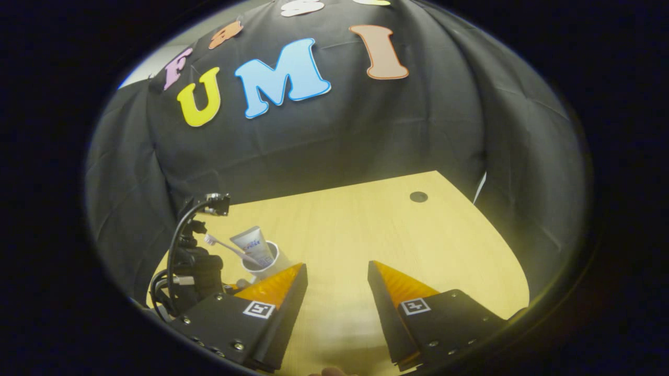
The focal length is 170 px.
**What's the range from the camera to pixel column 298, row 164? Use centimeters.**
63.1 centimeters

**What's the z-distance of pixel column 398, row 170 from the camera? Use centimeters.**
60.1 centimeters

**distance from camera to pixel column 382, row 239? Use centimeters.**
36.0 centimeters

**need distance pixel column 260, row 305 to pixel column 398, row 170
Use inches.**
24.7 inches

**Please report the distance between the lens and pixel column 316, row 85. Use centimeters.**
45.3 centimeters

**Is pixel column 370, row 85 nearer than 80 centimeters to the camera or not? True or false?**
true

